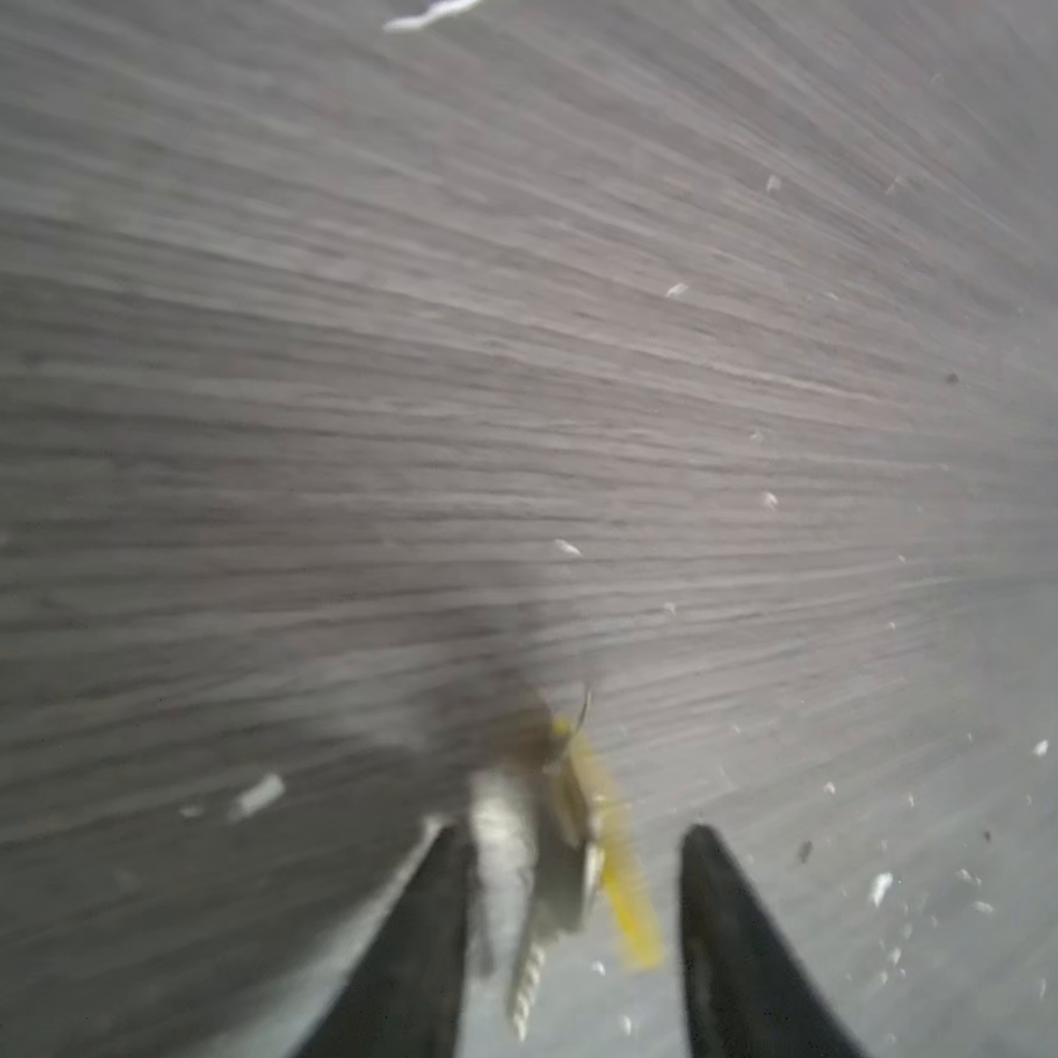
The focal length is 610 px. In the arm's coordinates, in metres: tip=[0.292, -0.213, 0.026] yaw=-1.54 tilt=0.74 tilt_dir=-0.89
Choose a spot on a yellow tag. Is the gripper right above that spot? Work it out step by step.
Yellow tag: at (627, 903)
Where the gripper would land: (499, 815)
Gap right in the picture ≈ 0.030 m
Gap up in the picture ≈ -0.026 m
Picture right, in the arm's axes = (cos(yaw), sin(yaw)) = (cos(-1.54), sin(-1.54)) = (0.031, -1.000)
Picture up, in the arm's axes = (-sin(yaw), cos(yaw)) = (1.000, 0.031)
Move = gap right × picture right + gap up × picture up = 0.030 × (0.031, -1.000) + (-0.026) × (1.000, 0.031) = (-0.025, -0.031) m
Goal = tip + move = (0.292, -0.213) + (-0.025, -0.031) = (0.267, -0.244) m
Distance to move = √((-0.025)² + (-0.031)²) = 0.040 m
Lined up (within 0.02 m)? 0.040 ≥ 0.02, so no
